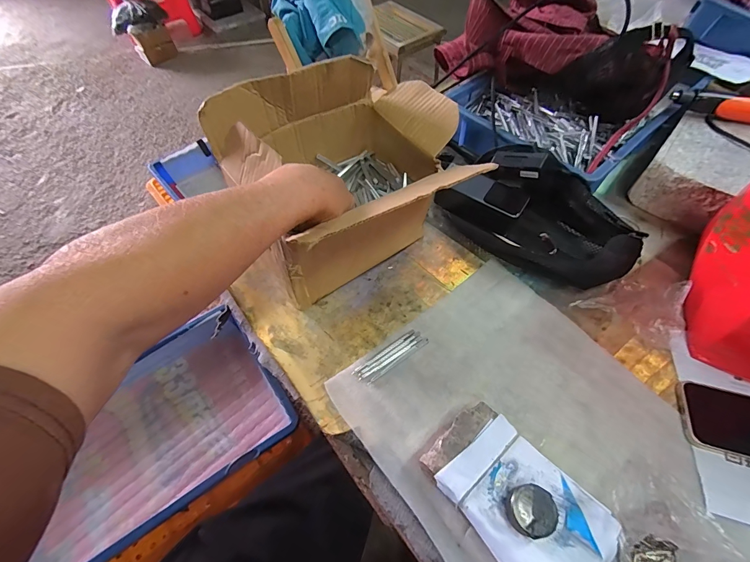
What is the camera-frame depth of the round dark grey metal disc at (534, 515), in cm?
31.3
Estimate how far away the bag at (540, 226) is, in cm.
52.8
